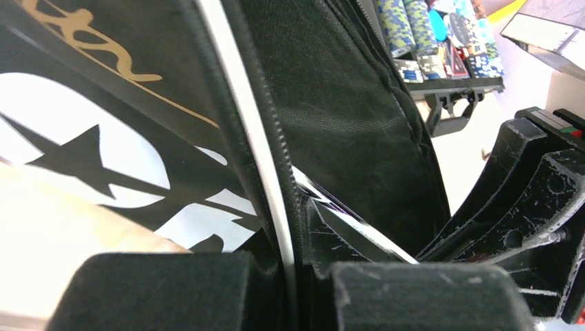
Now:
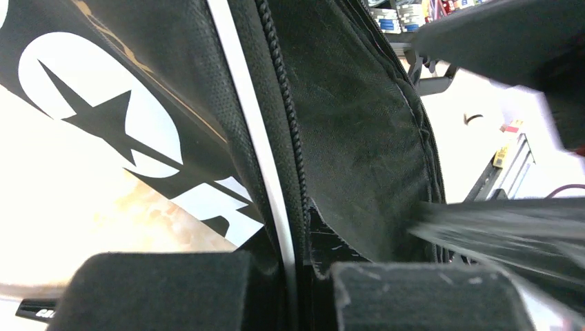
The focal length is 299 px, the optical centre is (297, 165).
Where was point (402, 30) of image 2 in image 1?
[424, 79]
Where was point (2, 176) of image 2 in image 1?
[86, 224]
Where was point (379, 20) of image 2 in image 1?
[403, 71]
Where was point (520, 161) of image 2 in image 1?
hidden
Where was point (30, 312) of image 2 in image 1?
out of view
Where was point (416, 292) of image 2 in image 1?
on the gripper
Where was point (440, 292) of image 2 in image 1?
on the gripper
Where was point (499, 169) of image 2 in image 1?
hidden
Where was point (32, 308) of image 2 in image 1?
out of view
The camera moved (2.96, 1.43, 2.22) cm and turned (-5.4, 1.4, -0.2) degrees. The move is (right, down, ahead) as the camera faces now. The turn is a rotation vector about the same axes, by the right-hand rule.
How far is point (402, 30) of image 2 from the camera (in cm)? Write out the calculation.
In image 1: (424, 79)
Lens distortion: small
Without the rotation = (424, 79) rotated by (5.4, -1.4, 0.2) degrees = (420, 49)
Shift in y = 49 - 30 = 19 px
Pixels from centre = 49 - 165 = -116 px
Depth = (focal length · move down - pixels from centre · move ahead) / shift = (299 · 1.43 - (-116) · 2.22) / 19 = (427.57 - (-257.52)) / 19 = 685.09 / 19 = 36.1 cm
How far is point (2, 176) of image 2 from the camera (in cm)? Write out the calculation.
In image 1: (86, 224)
Lens distortion: small
Without the rotation = (86, 224) rotated by (5.4, -1.4, 0.2) degrees = (78, 195)
Shift in x = 78 - 2 = 76 px
Pixels from centre = 78 - 297 = -219 px
Depth = (focal length · move right - pixels from centre · move ahead) / shift = (299 · 2.96 - (-219) · 2.22) / 76 = (885.04 - (-486.18)) / 76 = 1371.22 / 76 = 18.0 cm
